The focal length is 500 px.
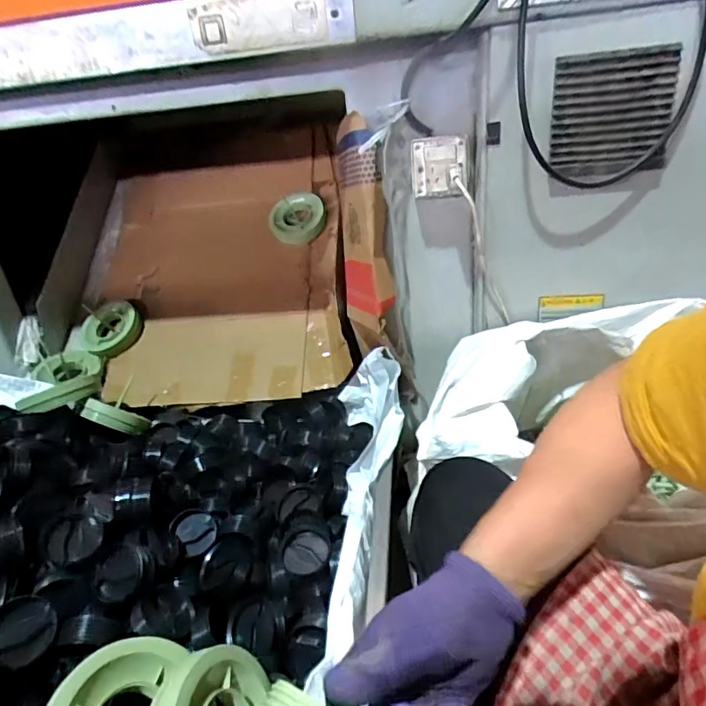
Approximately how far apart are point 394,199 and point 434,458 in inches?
17.88

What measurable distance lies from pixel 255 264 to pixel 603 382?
852 millimetres

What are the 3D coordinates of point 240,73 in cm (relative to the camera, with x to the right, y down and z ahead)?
(-16.1, -39.9, 70.6)

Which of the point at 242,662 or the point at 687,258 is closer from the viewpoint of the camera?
the point at 242,662

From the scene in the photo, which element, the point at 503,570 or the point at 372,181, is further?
the point at 372,181

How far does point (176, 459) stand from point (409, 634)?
639mm

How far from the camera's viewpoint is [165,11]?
626mm

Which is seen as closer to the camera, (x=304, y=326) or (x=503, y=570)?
(x=503, y=570)

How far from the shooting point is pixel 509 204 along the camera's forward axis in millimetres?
731

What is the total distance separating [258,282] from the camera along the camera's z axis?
3.731 feet

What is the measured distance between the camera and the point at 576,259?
76.2cm

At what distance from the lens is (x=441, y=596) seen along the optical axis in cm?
31.4

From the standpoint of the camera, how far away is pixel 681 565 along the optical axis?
46.9 cm

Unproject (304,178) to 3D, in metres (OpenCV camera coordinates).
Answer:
(-0.120, -0.432, 1.224)

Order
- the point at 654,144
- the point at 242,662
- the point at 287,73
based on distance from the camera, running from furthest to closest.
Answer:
1. the point at 287,73
2. the point at 654,144
3. the point at 242,662

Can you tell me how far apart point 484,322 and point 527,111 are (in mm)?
333

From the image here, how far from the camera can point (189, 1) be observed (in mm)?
614

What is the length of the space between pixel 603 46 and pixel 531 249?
26.8 cm

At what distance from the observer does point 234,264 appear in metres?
1.088

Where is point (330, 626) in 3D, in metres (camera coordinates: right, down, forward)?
(-0.024, 0.288, 0.523)

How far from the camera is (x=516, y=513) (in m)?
0.337

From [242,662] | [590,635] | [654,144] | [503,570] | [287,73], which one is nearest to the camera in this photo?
[503,570]

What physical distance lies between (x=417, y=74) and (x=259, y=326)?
0.534 meters
